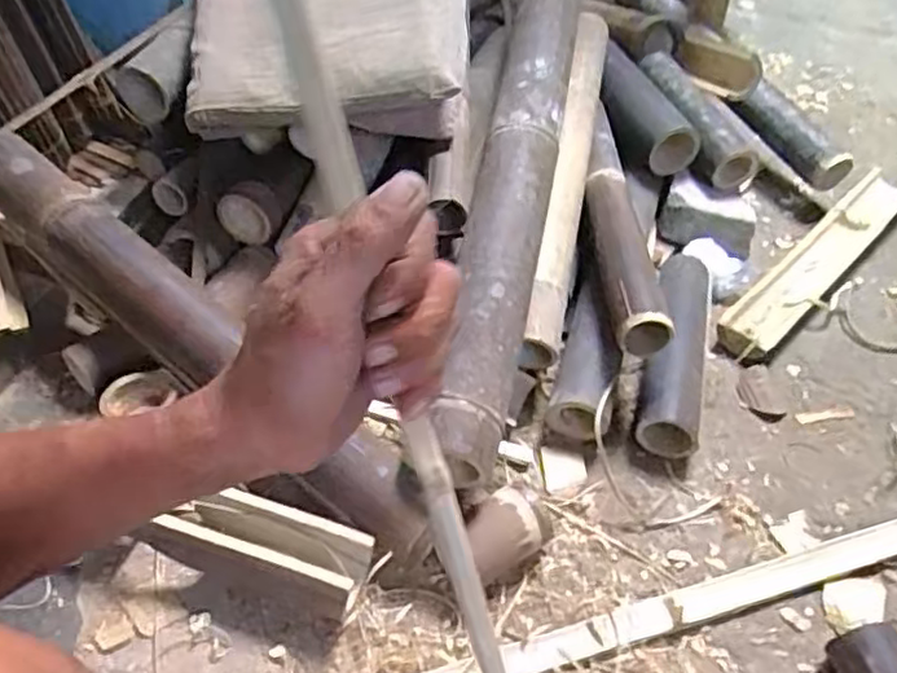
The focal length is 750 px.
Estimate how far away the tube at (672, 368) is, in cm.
86.0
